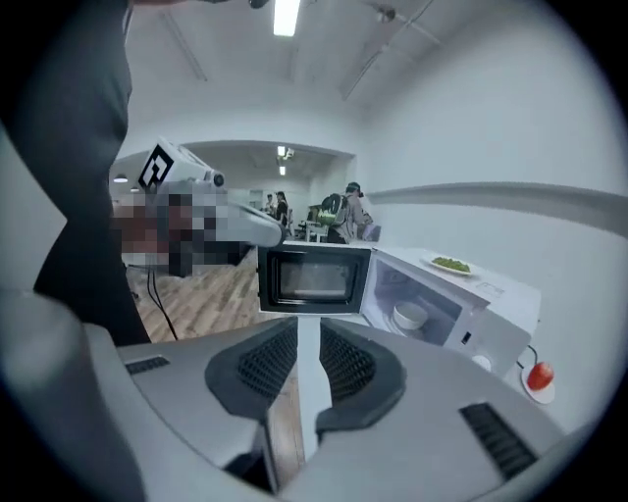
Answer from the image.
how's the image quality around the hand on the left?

pixelated, blocked out with a mosaic

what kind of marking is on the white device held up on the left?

it has a blocky black and white square marker on it.

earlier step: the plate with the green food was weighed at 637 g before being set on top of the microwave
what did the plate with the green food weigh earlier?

637 g

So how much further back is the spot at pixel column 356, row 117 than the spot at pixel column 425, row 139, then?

3.1 feet

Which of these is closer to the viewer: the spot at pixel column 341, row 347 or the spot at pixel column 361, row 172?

the spot at pixel column 341, row 347

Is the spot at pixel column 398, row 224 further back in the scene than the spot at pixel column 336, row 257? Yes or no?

yes

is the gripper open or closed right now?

it's open

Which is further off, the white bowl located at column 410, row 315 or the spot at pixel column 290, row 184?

the spot at pixel column 290, row 184

